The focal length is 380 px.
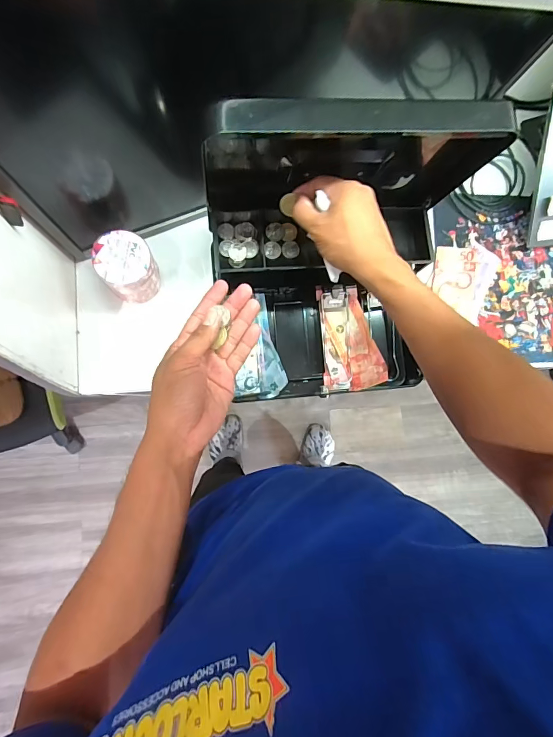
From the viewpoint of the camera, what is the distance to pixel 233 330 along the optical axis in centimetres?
39.6

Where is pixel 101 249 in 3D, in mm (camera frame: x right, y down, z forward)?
(-223, -152, 487)

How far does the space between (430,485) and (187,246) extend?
1.337m

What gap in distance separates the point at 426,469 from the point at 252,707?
1.460 m

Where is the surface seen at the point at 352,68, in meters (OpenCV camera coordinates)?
(0.128, -0.503, 0.639)

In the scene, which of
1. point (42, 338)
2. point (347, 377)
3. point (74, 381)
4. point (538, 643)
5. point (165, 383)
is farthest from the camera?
point (347, 377)

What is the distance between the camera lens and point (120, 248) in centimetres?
49.0

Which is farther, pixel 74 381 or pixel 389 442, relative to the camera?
pixel 389 442

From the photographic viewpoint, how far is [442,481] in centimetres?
146.7

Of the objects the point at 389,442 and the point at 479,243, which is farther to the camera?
the point at 389,442

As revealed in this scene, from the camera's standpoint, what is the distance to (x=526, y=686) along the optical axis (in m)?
0.144

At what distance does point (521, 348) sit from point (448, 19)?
0.615m

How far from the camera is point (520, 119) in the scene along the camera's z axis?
712mm

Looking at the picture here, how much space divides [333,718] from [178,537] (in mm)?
234

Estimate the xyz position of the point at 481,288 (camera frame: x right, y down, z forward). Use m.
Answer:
(0.349, -0.137, 0.650)

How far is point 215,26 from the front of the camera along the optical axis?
0.492 m

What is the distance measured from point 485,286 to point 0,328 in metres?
0.696

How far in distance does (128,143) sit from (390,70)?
0.463m

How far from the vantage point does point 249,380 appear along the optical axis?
1.922ft

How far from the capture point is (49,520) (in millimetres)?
1312

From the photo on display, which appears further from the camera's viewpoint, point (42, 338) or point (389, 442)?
point (389, 442)

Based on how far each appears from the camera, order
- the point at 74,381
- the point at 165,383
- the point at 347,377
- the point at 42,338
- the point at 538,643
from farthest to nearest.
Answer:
the point at 347,377
the point at 74,381
the point at 42,338
the point at 165,383
the point at 538,643

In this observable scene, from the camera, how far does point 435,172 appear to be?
0.500 metres
